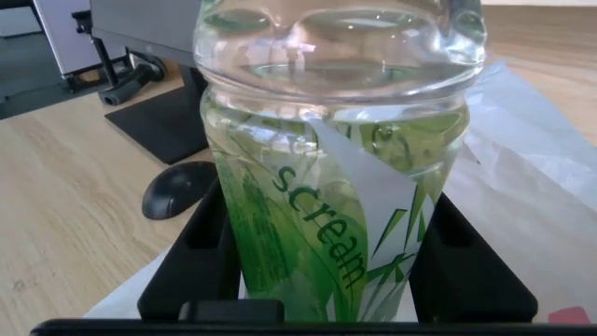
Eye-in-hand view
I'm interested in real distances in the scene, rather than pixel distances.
[INFO] the spot at pixel (503, 38) → the spot at pixel (550, 286) length: 25.5 centimeters
[INFO] the spot at pixel (530, 279) depth estimate: 20.3 centimeters
[INFO] straight-line distance the spot at pixel (530, 279) to the spot at pixel (584, 303): 2.8 centimeters
[INFO] 3D distance between the spot at pixel (545, 268) and the spot at pixel (576, 72): 21.8 centimeters
[INFO] deeper of the spot at pixel (550, 286) and the spot at pixel (503, 38): the spot at pixel (503, 38)
[INFO] the spot at pixel (584, 303) camera distance: 18.8 centimeters
[INFO] the spot at pixel (576, 72) depth: 29.8 centimeters
[INFO] lens-to-spot at pixel (545, 268) distance: 20.3 centimeters
